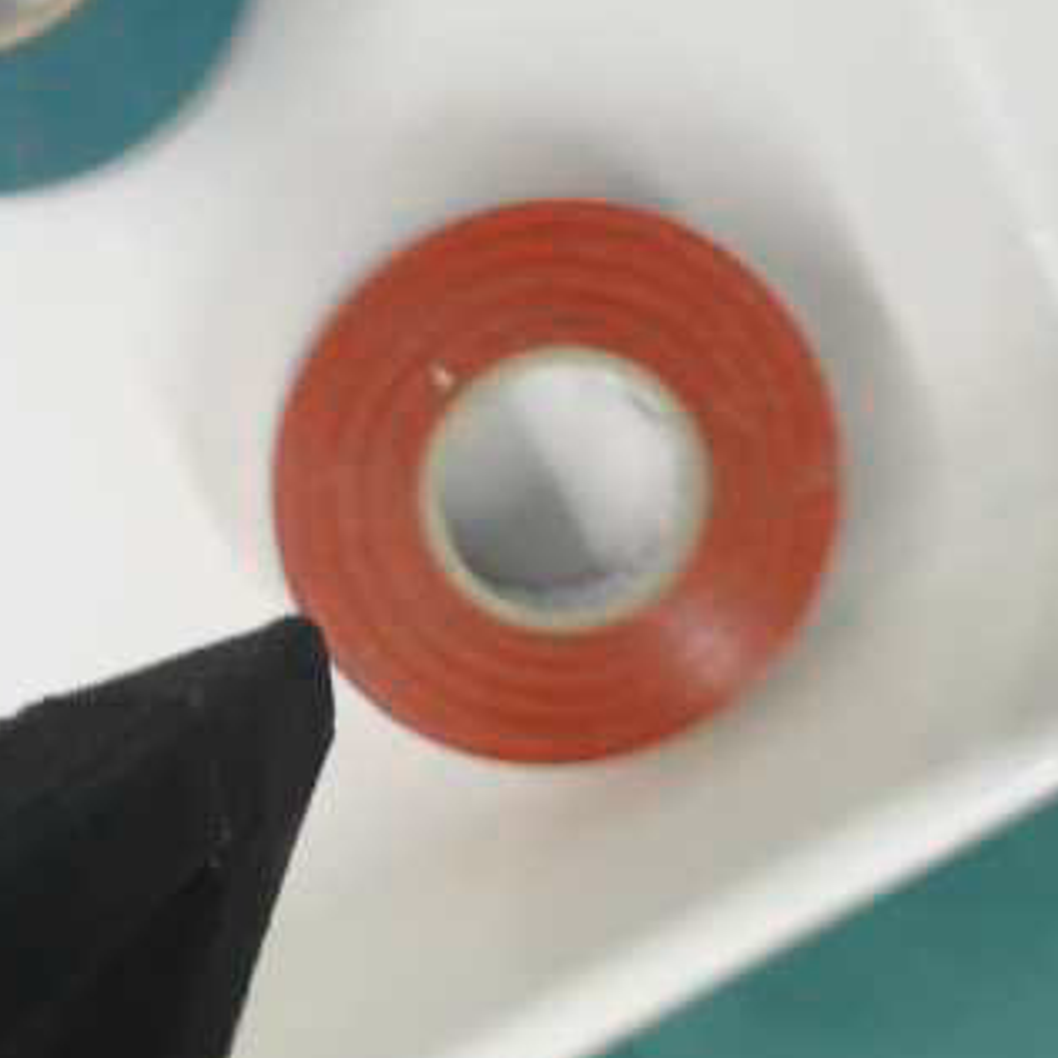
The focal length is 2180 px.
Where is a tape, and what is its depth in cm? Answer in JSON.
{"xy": [644, 641], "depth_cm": 28.5}
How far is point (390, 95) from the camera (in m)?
0.286
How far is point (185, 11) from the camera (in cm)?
26.0
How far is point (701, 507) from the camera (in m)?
0.285
